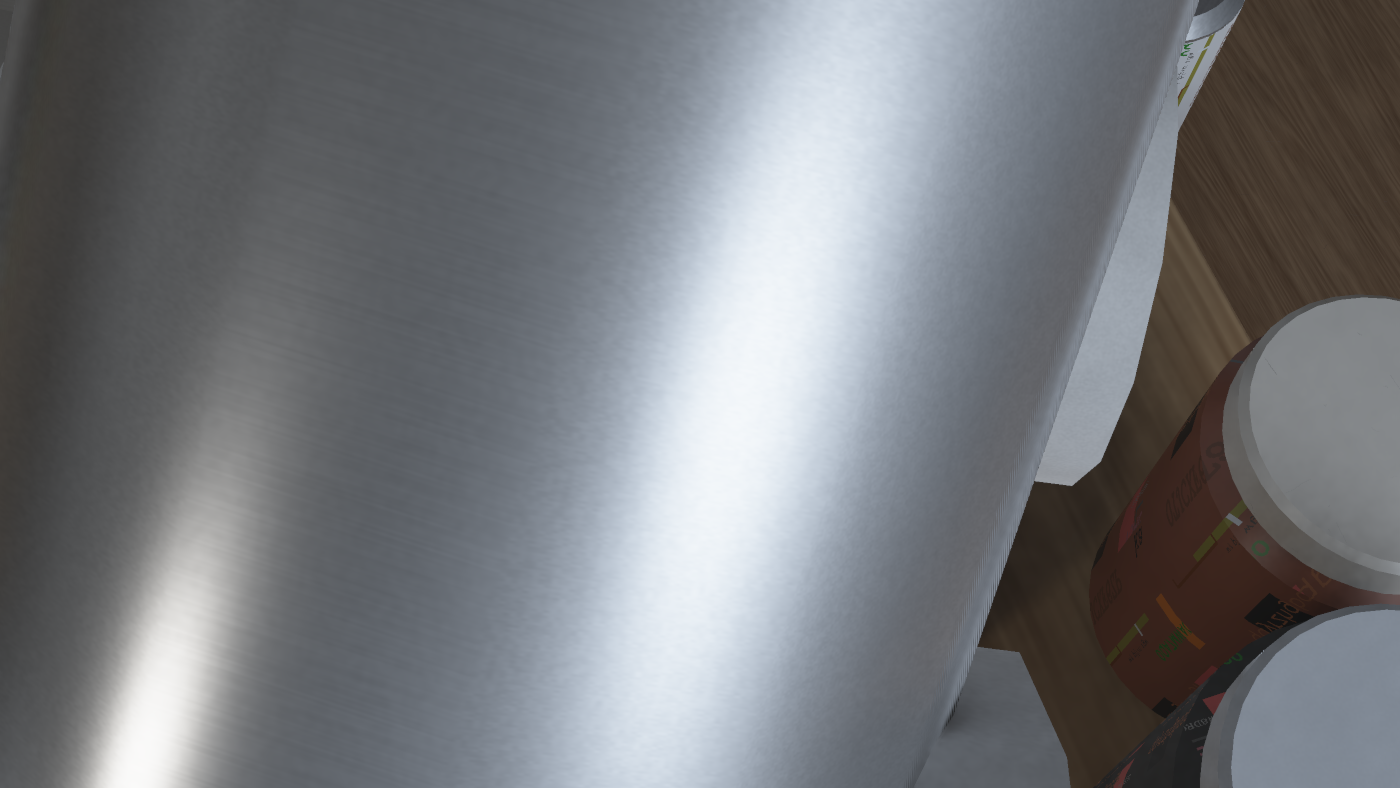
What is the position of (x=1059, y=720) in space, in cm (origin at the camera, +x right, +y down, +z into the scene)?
(10.3, 9.4, 48.9)

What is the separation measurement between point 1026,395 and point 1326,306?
0.317 metres

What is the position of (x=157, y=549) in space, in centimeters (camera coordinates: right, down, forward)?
(-3.2, 0.9, 10.1)

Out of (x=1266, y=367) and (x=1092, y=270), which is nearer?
(x=1092, y=270)

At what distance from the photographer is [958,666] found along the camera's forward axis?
0.423 ft

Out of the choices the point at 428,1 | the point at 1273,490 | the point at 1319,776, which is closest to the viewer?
the point at 428,1

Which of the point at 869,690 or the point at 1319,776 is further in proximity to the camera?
the point at 1319,776

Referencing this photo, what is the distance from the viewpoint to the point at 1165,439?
20.94 inches

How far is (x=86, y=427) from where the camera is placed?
104 millimetres

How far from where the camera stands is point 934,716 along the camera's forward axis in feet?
0.411

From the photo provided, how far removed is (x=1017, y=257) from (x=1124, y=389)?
0.734 feet

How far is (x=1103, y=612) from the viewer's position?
0.486 meters

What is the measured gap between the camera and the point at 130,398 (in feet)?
0.335

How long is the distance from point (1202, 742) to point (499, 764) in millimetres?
276

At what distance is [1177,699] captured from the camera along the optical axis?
1.545ft

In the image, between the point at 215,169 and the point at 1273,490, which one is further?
the point at 1273,490

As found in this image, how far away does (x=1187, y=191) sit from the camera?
1.478 meters

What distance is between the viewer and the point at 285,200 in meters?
0.095

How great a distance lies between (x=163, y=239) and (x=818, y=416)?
1.57 inches

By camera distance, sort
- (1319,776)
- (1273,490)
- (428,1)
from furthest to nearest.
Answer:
(1273,490) → (1319,776) → (428,1)

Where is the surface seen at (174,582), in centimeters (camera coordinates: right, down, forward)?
(-3.1, 1.1, 10.1)

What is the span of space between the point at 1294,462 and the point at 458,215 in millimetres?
327

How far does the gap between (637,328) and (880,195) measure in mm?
16
